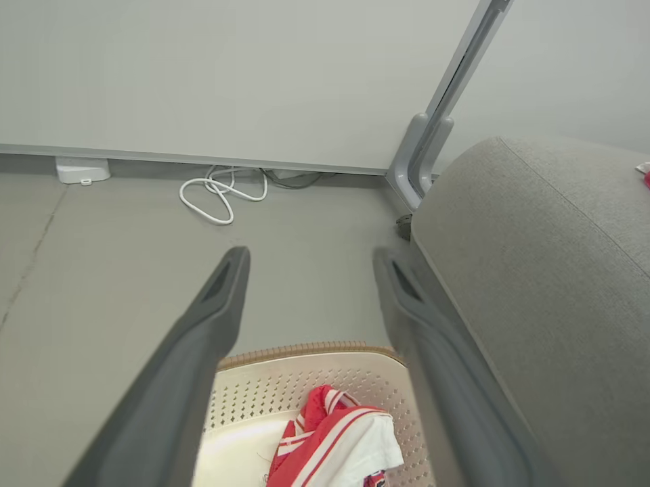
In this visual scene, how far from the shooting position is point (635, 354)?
0.305 metres

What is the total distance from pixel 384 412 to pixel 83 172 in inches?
28.08

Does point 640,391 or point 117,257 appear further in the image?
point 117,257

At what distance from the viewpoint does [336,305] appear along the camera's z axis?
623 mm

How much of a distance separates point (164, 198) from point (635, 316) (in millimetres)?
764

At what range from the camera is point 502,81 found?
2.456ft

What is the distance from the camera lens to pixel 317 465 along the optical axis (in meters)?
0.360

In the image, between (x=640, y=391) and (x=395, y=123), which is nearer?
(x=640, y=391)

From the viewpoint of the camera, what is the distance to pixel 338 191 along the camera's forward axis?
0.879 metres

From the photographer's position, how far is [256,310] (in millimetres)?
569

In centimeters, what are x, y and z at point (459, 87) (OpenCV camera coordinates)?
(30.5, -35.4, 73.4)

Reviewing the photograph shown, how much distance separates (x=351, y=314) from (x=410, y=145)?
1.505ft

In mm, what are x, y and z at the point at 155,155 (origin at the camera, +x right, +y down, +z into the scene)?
(-351, -182, 672)

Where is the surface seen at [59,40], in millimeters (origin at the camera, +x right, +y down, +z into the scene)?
(-417, -320, 487)

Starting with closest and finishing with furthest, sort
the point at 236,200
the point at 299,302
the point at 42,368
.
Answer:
1. the point at 42,368
2. the point at 299,302
3. the point at 236,200

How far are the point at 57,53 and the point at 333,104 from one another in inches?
19.20

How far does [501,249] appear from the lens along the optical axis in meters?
0.445

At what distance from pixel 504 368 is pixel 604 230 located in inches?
8.15

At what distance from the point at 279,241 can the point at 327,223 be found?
13.5cm

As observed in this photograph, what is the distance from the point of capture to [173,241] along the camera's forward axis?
624mm

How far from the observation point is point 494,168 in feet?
1.576

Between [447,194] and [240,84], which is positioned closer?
[447,194]

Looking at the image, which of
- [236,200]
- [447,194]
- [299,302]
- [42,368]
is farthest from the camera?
[236,200]
